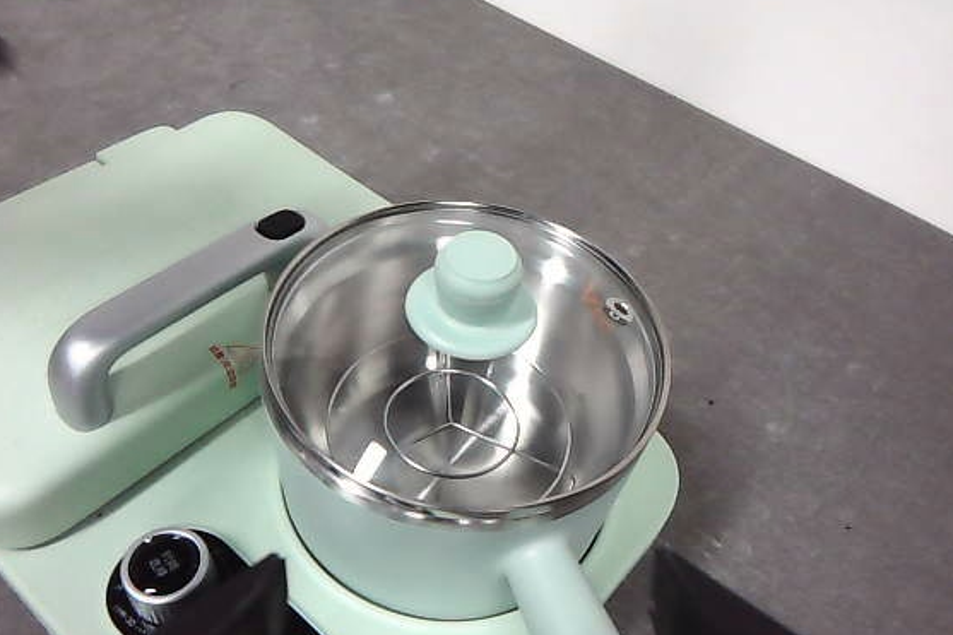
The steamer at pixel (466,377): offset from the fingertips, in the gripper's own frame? left: 0.2 centimetres, down: 3.4 centimetres, forward: 18.7 centimetres
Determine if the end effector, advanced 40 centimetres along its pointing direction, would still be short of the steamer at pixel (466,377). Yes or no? no
